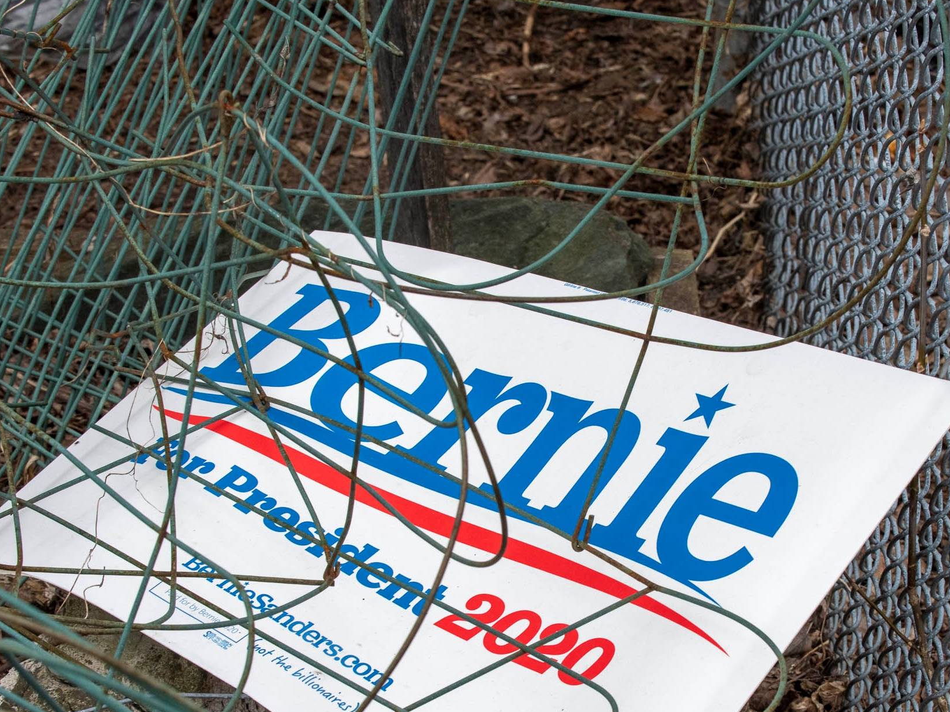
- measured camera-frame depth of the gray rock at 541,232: 1.68 meters
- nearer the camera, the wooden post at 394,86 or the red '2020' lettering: the red '2020' lettering
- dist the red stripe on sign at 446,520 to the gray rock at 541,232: 0.57 meters
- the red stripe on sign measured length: 0.44 meters
